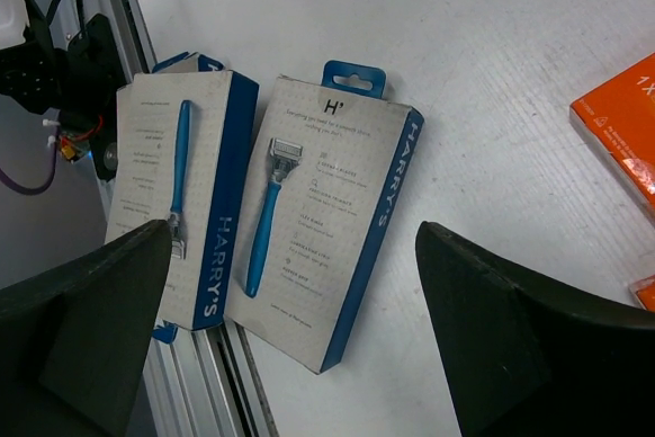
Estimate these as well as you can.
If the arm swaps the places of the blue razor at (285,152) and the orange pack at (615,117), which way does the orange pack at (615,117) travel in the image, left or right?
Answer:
Left.
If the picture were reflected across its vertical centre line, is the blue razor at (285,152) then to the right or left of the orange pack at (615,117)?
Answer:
Right.
